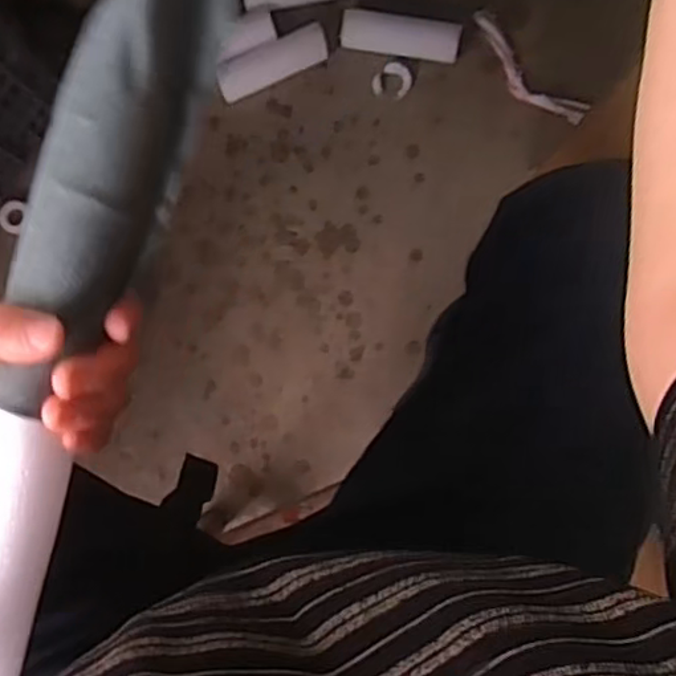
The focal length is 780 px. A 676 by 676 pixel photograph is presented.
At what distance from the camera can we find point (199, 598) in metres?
0.297

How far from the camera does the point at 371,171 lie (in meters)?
1.059

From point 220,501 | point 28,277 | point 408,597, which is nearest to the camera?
point 408,597

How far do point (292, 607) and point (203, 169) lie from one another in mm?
828

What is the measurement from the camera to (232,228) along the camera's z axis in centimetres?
102.9

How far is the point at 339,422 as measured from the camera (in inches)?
41.20

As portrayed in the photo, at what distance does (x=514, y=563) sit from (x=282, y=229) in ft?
2.726

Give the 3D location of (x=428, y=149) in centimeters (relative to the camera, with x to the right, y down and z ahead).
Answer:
(11.9, -24.9, 110.0)

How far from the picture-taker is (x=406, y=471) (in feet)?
1.896

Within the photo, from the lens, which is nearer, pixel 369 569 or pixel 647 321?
pixel 369 569

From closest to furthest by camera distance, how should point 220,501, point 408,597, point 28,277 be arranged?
point 408,597
point 28,277
point 220,501

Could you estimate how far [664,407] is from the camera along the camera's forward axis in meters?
0.304

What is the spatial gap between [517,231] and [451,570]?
0.346m

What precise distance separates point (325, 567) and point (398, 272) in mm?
787

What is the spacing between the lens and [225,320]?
40.58 inches

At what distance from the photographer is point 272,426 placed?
1053mm

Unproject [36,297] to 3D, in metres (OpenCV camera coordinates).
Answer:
(-0.125, -0.017, 0.319)

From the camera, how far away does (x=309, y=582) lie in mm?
291

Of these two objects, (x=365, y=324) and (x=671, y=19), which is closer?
(x=671, y=19)

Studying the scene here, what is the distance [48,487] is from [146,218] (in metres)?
0.130

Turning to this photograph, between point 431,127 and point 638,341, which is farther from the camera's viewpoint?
point 431,127

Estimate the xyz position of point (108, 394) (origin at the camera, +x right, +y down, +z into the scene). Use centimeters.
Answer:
(-10.2, 2.5, 33.9)

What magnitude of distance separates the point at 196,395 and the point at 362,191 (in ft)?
1.133
